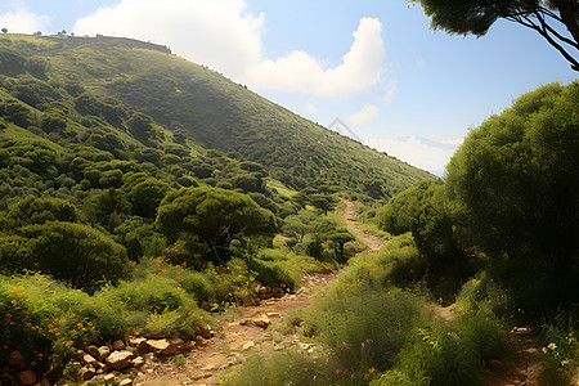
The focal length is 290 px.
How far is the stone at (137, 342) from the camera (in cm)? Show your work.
Endpoints: (128, 341), (146, 340)
Real size ≈ 37.0 cm
Size in the image = √((146 - 128)² + (341 - 340)²) = 18 px
Distance = focal length × real size / size in the image = 290 × 37.0 / 18 = 596.1 cm
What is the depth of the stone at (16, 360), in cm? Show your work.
Endpoints: (16, 350), (16, 369)
Real size ≈ 27.5 cm
Size in the image = 369 - 350 = 19 px
Distance = focal length × real size / size in the image = 290 × 27.5 / 19 = 419.7 cm
